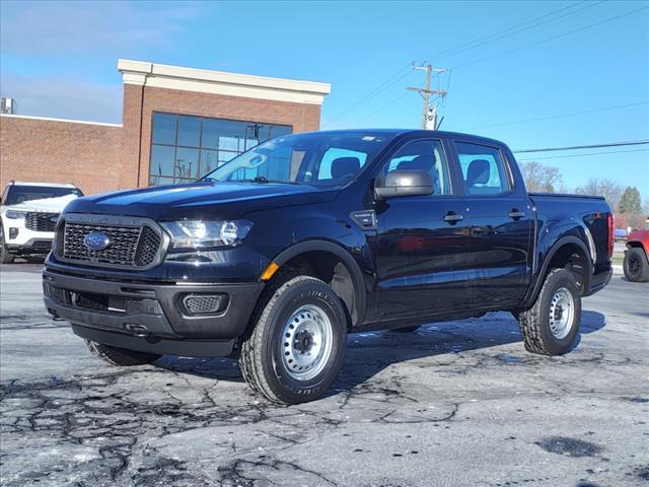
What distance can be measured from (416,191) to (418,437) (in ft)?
5.87

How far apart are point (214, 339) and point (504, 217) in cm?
301

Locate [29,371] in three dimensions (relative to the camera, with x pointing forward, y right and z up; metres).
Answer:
(5.31, -2.23, -0.97)

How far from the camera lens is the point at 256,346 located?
170 inches

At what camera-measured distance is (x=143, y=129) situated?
33.1m

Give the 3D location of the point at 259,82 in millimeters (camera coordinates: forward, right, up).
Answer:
(33750, -3154, 7751)

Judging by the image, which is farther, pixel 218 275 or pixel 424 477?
pixel 218 275

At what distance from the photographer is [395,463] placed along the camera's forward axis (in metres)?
3.52

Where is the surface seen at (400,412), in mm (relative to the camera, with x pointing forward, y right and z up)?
(4457, 481, -1075)

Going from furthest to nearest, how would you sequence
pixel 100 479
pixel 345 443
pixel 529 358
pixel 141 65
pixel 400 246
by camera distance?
pixel 141 65, pixel 529 358, pixel 400 246, pixel 345 443, pixel 100 479

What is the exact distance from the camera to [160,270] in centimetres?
412

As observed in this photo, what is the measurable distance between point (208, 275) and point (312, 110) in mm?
31540

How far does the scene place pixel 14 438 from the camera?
3.75m

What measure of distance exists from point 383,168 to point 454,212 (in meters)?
0.77

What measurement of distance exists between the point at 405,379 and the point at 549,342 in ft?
6.21

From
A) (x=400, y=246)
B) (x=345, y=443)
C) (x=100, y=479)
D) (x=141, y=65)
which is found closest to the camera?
(x=100, y=479)

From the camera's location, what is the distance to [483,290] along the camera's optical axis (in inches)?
232

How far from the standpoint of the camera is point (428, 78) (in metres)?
44.2

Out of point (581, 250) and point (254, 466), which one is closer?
point (254, 466)

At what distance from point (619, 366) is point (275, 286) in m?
3.53

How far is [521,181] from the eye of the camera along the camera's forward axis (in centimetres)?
661

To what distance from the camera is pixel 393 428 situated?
13.5ft

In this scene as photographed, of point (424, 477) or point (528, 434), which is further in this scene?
point (528, 434)
